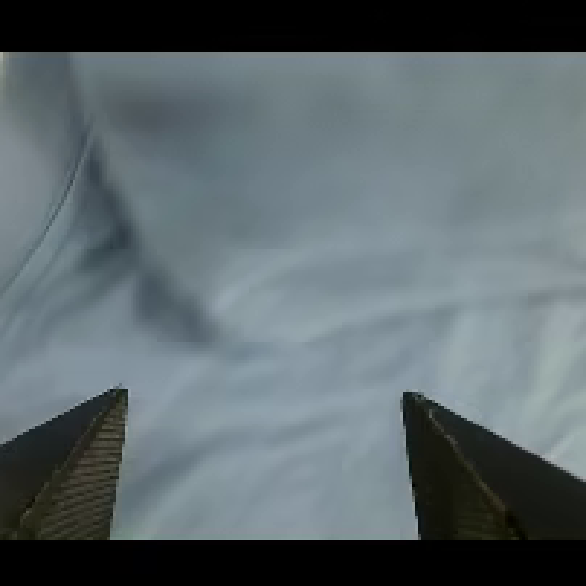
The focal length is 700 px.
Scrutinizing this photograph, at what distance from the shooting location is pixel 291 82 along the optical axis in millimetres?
196

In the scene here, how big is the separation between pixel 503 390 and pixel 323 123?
0.146 metres

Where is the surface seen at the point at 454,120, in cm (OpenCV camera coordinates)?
(5.1, -5.5, 22.4)

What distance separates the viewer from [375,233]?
0.751ft

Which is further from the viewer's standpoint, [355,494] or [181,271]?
[355,494]

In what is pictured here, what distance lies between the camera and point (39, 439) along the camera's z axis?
0.090 metres

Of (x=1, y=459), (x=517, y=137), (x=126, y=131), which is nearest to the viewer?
(x=1, y=459)

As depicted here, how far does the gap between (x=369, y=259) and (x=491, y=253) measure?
5.2 cm

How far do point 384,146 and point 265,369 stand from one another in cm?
8.2

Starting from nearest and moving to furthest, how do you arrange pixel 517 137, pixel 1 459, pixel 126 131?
pixel 1 459 → pixel 126 131 → pixel 517 137

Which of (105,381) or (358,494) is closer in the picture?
(105,381)

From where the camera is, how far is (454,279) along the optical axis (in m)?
0.252

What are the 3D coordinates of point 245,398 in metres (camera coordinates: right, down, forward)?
(-0.016, 0.036, 0.235)

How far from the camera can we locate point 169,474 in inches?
9.29

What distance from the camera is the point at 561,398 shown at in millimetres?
309

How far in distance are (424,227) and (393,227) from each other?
1.3cm

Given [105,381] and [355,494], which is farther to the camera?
[355,494]

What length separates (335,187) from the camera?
0.216 metres

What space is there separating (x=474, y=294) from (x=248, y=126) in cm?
11.2

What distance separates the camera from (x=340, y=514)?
0.280 meters

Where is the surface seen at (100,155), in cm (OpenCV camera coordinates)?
(-5.1, -3.6, 18.3)

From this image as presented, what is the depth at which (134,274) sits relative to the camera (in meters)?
0.202

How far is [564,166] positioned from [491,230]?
1.37 inches
